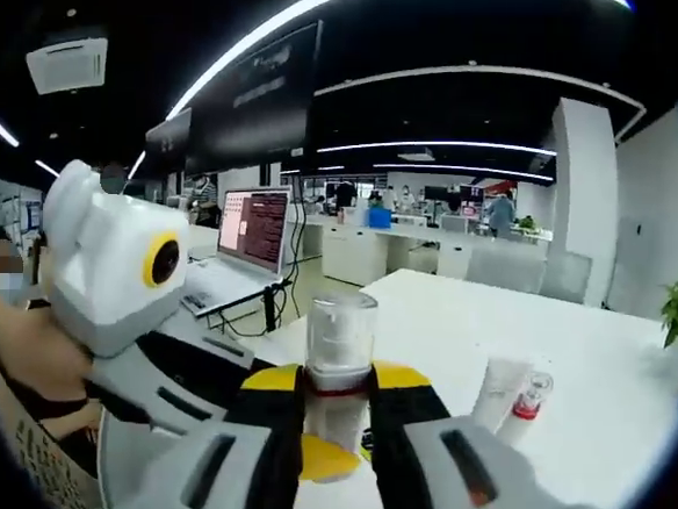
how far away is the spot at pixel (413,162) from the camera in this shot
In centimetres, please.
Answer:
514.1
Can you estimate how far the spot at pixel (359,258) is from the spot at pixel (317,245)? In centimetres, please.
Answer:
135.2
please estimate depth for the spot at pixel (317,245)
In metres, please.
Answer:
4.117
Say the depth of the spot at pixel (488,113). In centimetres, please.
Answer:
278.3
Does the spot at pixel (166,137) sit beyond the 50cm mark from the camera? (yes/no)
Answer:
Yes
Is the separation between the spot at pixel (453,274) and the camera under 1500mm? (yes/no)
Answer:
No
